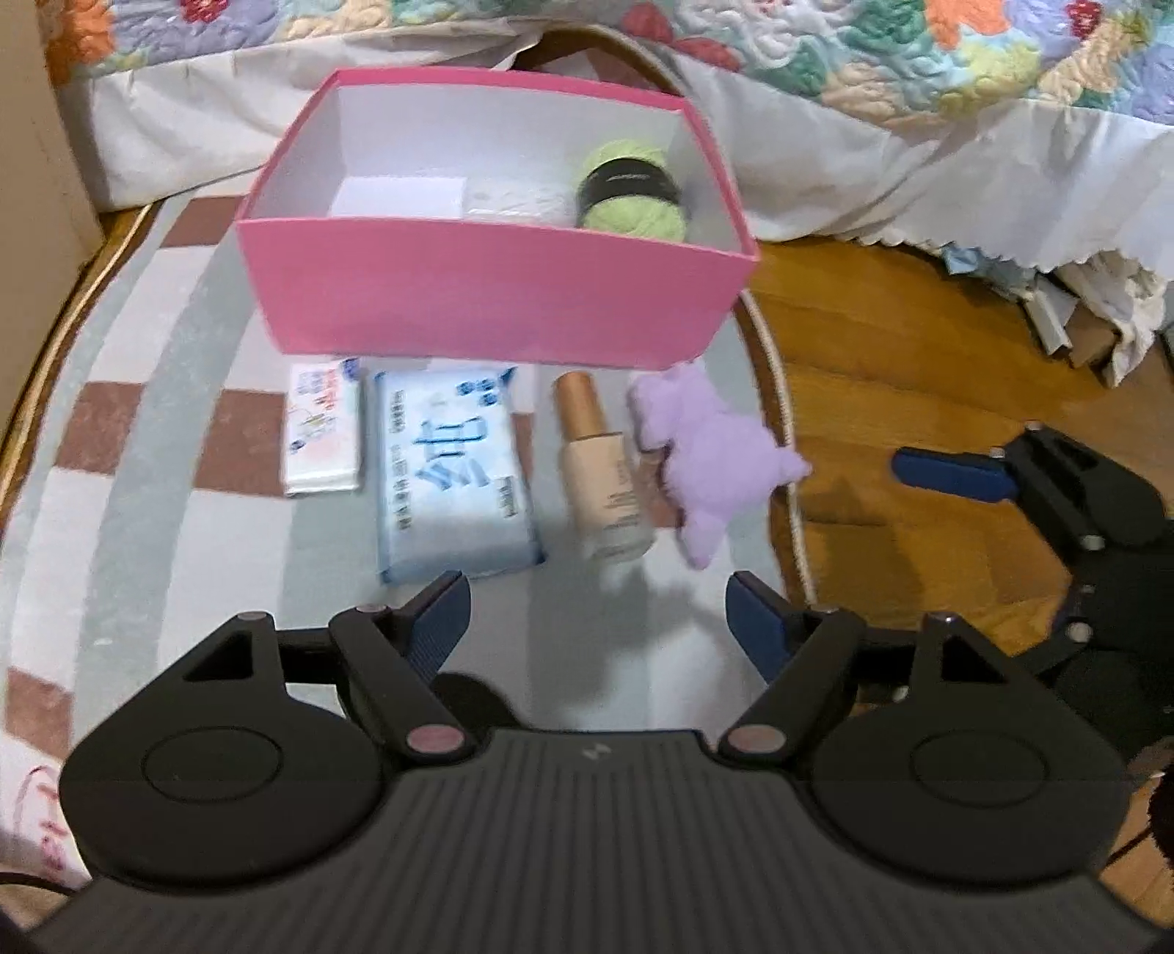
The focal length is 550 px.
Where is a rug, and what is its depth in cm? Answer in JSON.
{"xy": [152, 525], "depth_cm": 23.5}
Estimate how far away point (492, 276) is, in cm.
27.2
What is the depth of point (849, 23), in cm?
27.9
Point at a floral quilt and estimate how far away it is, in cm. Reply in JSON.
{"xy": [878, 61], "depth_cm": 29.5}
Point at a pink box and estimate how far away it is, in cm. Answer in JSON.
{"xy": [365, 253], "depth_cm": 24.6}
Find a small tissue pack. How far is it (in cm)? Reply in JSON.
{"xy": [454, 498], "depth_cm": 27.4}
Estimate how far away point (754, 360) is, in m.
0.39
